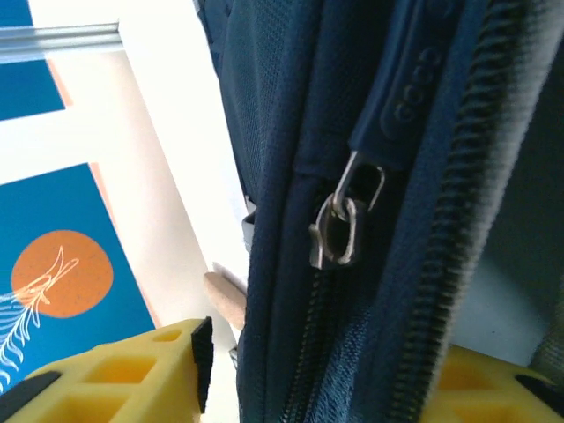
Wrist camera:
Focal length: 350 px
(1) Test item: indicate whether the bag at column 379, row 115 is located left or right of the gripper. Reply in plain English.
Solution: With the gripper as reference, the bag sits to the right.
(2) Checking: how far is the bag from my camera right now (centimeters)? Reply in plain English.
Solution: As far as I can tell, the bag is 5.3cm from the camera.
